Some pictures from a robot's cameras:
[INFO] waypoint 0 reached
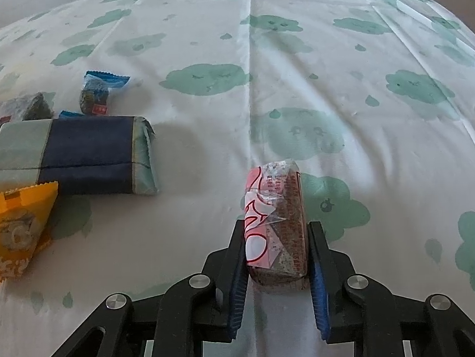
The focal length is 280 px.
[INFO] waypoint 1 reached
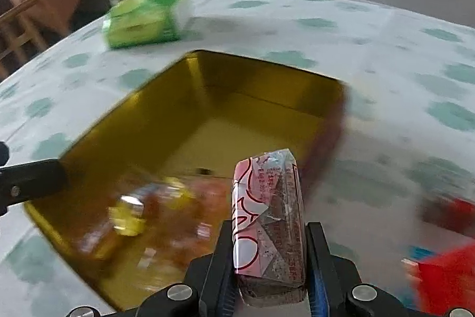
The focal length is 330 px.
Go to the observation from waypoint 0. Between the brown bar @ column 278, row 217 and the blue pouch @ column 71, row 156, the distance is 12.2cm.
